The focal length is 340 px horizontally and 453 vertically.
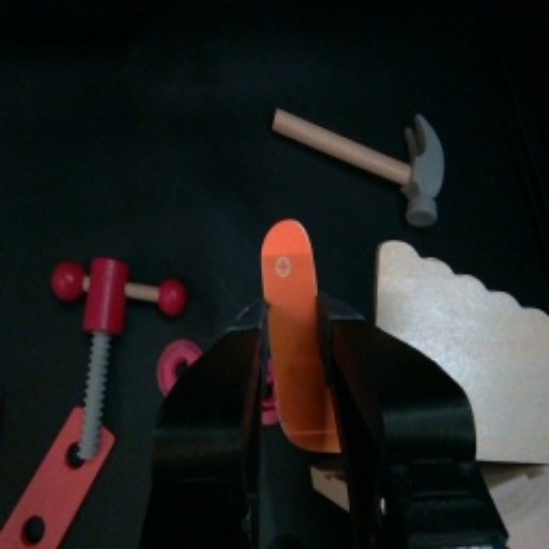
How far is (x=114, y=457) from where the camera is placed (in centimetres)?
21.3

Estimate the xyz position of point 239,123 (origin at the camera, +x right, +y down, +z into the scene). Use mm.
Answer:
(-32, -96, 288)

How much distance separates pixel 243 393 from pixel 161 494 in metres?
0.023

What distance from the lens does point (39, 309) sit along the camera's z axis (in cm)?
22.3

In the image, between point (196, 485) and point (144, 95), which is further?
point (144, 95)

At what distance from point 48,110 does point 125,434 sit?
191 millimetres

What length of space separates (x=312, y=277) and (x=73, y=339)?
0.581 feet

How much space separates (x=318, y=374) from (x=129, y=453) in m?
0.151

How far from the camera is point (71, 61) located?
0.874 feet

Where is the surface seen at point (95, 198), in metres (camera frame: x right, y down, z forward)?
(-0.133, -0.041, 0.247)

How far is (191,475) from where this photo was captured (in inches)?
2.78

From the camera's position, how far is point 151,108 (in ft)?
0.898

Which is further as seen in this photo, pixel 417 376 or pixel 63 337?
pixel 63 337

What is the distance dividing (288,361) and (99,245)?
0.573ft

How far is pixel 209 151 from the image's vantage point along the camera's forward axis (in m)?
0.276

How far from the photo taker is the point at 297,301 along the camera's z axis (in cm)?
13.6

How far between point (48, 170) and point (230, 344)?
0.723 feet

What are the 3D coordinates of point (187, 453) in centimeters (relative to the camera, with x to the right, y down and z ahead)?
(-1.9, 2.8, 7.0)

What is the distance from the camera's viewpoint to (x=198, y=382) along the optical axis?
0.083 metres

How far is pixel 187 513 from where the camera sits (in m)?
0.067

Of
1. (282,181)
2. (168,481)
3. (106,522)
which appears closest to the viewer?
(168,481)

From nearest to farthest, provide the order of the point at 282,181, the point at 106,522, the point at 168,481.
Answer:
the point at 168,481
the point at 106,522
the point at 282,181
